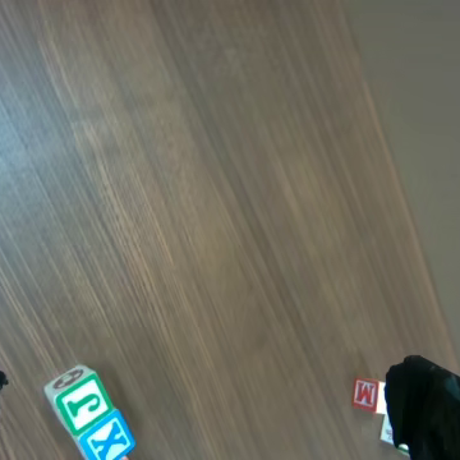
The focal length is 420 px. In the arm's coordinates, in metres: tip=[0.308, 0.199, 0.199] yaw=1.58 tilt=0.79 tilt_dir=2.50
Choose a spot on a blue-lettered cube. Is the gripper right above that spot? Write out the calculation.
Blue-lettered cube: at (109, 429)
Where the gripper would land: (28, 320)
Offset right in the picture ~ 0.048 m
Offset up in the picture ~ -0.068 m
Picture right, in the arm's axes = (cos(yaw), sin(yaw)) = (cos(1.58), sin(1.58)) = (-0.009, 1.000)
Picture up, in the arm's axes = (-sin(yaw), cos(yaw)) = (-1.000, -0.009)
Move = offset right * picture right + offset up * picture up = 0.048 * (-0.009, 1.000) + (-0.068) * (-1.000, -0.009) = (0.068, 0.049) m
New position = tip + move = (0.308, 0.199) + (0.068, 0.049) = (0.376, 0.248) m
Distance to move = sqrt(0.068**2 + 0.049**2) = 0.084 m
Lined up (within 0.02 m)? 0.084 >= 0.02, so no
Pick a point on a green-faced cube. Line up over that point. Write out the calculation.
Green-faced cube: at (74, 391)
Where the gripper would land: (28, 320)
Offset right in the picture ~ 0.025 m
Offset up in the picture ~ -0.042 m
Picture right, in the arm's axes = (cos(yaw), sin(yaw)) = (cos(1.58), sin(1.58)) = (-0.009, 1.000)
Picture up, in the arm's axes = (-sin(yaw), cos(yaw)) = (-1.000, -0.009)
Move = offset right * picture right + offset up * picture up = 0.025 * (-0.009, 1.000) + (-0.042) * (-1.000, -0.009) = (0.042, 0.025) m
New position = tip + move = (0.308, 0.199) + (0.042, 0.025) = (0.350, 0.224) m
Distance to move = sqrt(0.042**2 + 0.025**2) = 0.049 m
Already lined up (within 0.02 m)? 0.049 >= 0.02, so no
